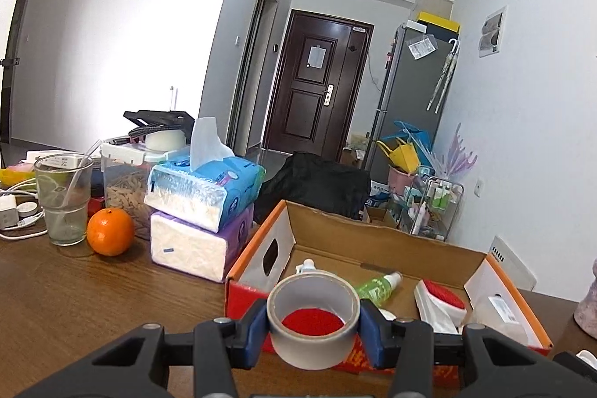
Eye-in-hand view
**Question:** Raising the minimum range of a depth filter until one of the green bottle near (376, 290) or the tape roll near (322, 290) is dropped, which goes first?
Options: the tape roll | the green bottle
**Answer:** the tape roll

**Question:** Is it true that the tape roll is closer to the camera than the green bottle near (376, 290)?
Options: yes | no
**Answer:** yes

